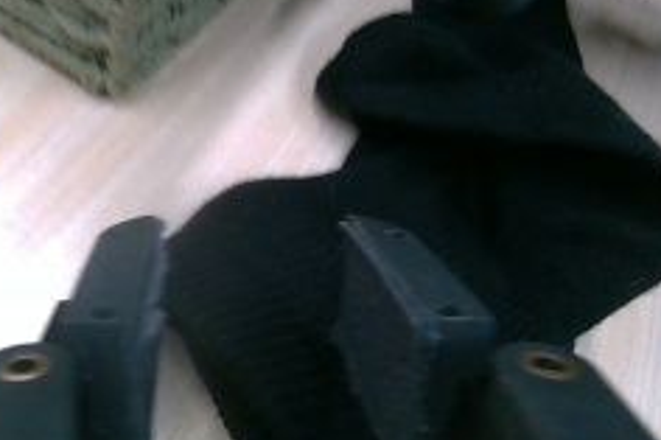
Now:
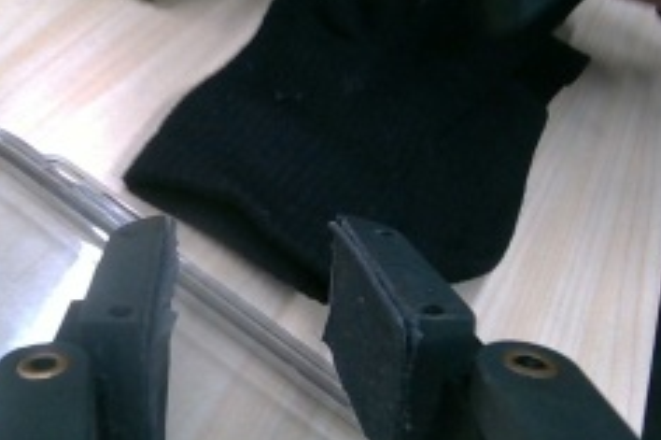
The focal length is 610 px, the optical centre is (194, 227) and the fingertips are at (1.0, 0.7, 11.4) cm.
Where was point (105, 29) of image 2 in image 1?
[52, 144]
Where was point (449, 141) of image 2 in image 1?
[502, 241]
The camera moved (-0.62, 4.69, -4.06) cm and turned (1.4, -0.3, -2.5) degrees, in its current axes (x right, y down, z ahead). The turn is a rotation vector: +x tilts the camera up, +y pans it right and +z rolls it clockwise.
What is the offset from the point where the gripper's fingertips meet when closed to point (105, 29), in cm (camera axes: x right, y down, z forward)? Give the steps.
Match in image 1: (52, 144)
Lens distortion: small
Corrected for the turn = (52, 144) rotated by (-1.4, 0.3, 2.5) degrees = (59, 153)
Parallax in y = 153 - 29 = 124 px
Pixels from centre = 153 - 227 = -74 px
Depth = (focal length × move down - pixels from centre × move ahead) / parallax = (610 × 4.69 - (-74) × (-4.06)) / 124 = (2860.9 - 300.44) / 124 = 2560.46 / 124 = 20.6 cm
Right of the camera = (x - centre x) × depth / focal length = (105 - 194) × 20.6 / 610 = -3.0 cm
Down from the camera = (y - centre y) × depth / focal length = (29 - 227) × 20.6 / 610 = -6.7 cm
Offset = (right, down, depth) - fingertips = (-3.0, -6.7, 20.6) - (1.0, 0.7, 11.4) = (-4.0, -7.4, 9.2) cm
Would closing now pinch that exact spot? no
